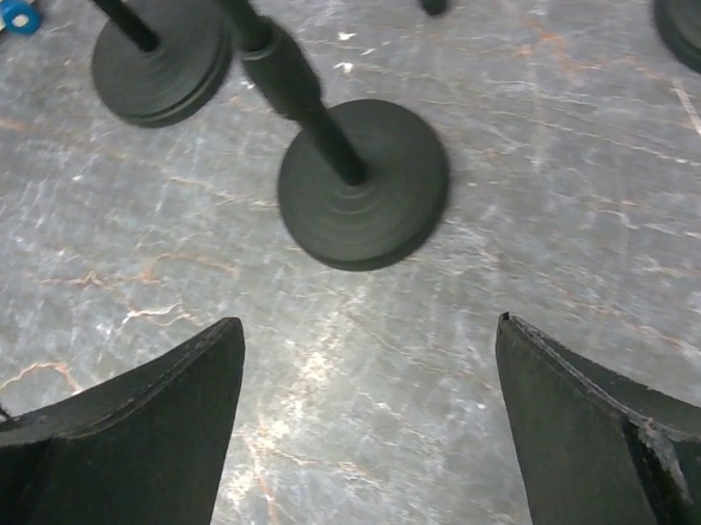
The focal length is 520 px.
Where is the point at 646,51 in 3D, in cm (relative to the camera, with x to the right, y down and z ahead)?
(17.4, -12.4, 29.4)

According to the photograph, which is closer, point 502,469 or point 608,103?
point 502,469

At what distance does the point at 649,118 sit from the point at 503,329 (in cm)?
21.8

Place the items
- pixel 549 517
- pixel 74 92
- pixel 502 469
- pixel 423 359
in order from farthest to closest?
pixel 74 92, pixel 423 359, pixel 502 469, pixel 549 517

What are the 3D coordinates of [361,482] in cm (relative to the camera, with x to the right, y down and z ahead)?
(0.6, 12.3, 28.7)

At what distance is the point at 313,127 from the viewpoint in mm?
237

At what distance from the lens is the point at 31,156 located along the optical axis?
0.418m

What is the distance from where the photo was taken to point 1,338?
15.14 inches

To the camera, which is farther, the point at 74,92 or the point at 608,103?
the point at 74,92

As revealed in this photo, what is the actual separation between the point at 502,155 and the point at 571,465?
24.3 centimetres

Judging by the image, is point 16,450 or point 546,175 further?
point 546,175

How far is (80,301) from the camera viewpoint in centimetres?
37.1

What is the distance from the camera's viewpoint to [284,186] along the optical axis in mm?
329

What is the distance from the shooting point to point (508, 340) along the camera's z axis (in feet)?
0.441

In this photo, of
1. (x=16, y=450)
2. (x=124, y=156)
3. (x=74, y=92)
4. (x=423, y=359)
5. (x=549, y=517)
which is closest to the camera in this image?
(x=16, y=450)

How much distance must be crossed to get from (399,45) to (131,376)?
303 millimetres

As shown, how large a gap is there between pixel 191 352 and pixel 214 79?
0.302 meters

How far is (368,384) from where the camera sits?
29.8 centimetres

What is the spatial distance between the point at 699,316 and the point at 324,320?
20.4cm

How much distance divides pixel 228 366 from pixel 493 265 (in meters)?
0.197

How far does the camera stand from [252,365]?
32.2 centimetres

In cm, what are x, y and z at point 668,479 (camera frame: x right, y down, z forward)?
(3.9, 2.7, 6.1)

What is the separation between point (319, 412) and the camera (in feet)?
0.993
